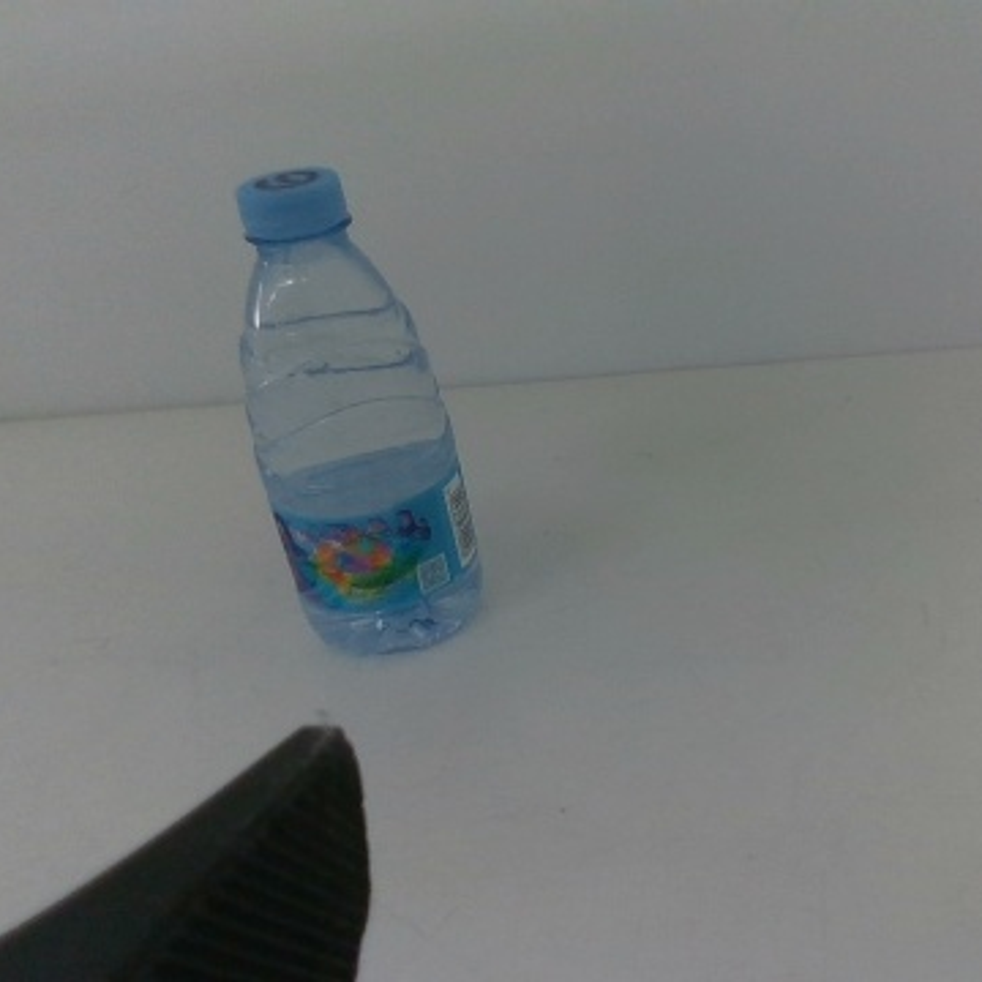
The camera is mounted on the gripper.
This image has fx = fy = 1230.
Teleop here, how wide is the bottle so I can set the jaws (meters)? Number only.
0.062
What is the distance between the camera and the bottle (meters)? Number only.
0.408
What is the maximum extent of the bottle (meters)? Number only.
0.168
